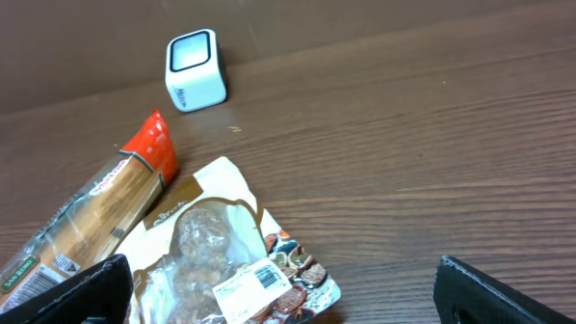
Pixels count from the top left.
Between point 522,60 and point 425,165, the one more in the foreground is point 425,165.
Point 301,43 is at a depth of 587 millimetres.
distance from point 418,152 to point 522,60 is roughly 210 millimetres
Point 425,165 and point 78,33 are 707 millimetres apart.
Out of point 50,129 and point 418,152, closest to the camera is point 418,152.
The distance from point 301,43 to point 371,46 is 133 millimetres.
